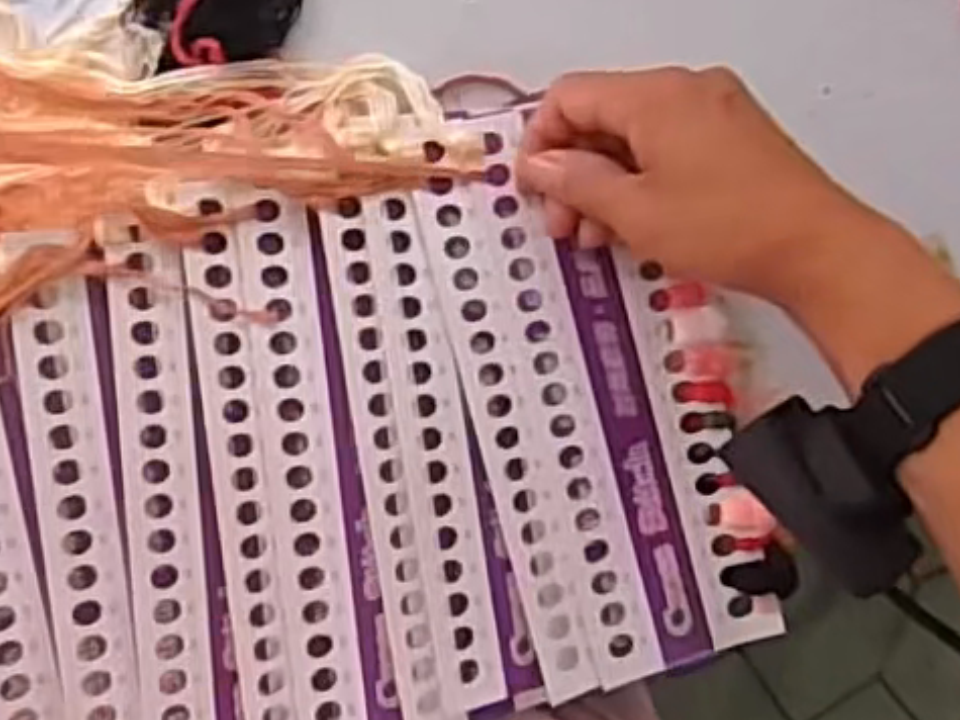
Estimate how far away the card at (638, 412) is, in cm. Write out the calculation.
Endpoints: (530, 99), (682, 667)
True size ≈ 24.7 cm
Size in pixels = sqrt((682 - 530)^2 + (667 - 99)^2) = 588 px
Focal length ≈ 1190 px
Depth = focal length * true size / size in pixels = 1190 * 24.7 / 588 = 50.0 cm
